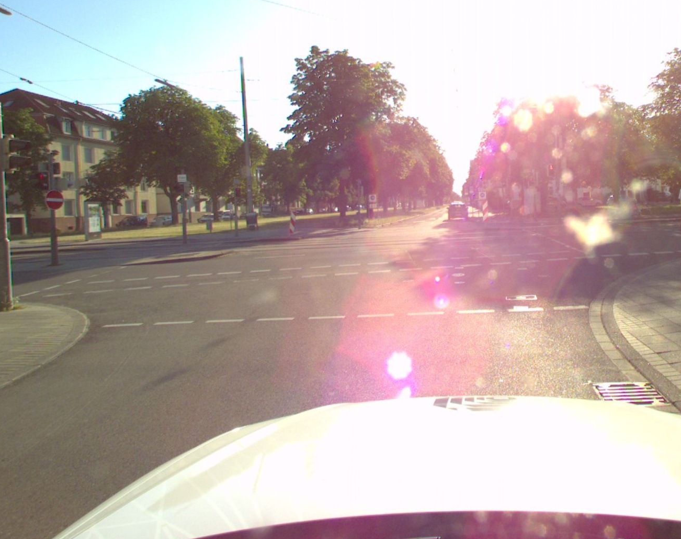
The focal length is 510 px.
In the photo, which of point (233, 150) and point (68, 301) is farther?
point (233, 150)

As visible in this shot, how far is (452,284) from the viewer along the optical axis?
9.32m

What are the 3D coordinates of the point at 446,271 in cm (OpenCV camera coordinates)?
(233, 6, 1092)

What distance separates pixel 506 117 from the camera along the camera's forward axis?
43.1 metres

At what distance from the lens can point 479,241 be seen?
16644 millimetres

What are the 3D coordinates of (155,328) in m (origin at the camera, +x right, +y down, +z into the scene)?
(-2.29, 0.71, 7.63)

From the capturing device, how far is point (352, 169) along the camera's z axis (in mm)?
41090

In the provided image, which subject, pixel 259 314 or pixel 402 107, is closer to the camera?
pixel 259 314

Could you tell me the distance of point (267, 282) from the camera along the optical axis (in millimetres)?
11300

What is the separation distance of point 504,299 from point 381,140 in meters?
32.0

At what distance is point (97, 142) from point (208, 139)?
2014cm

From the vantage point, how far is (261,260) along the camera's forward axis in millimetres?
15528

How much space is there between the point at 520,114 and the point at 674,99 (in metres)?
13.8

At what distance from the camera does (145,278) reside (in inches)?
532

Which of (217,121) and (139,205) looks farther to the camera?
(139,205)

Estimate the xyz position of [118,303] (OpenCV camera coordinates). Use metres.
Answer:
(-3.67, 0.50, 10.24)

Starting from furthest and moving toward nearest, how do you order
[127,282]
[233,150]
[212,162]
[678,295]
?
[233,150] > [212,162] > [127,282] > [678,295]

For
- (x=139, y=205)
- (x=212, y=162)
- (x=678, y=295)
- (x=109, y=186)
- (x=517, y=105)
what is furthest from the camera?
(x=139, y=205)

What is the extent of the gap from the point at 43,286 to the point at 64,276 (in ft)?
4.84

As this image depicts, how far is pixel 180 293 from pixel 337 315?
14.8 feet

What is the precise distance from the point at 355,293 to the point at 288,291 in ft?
4.67

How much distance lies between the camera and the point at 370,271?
11822mm

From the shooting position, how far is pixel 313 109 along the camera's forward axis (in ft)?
124
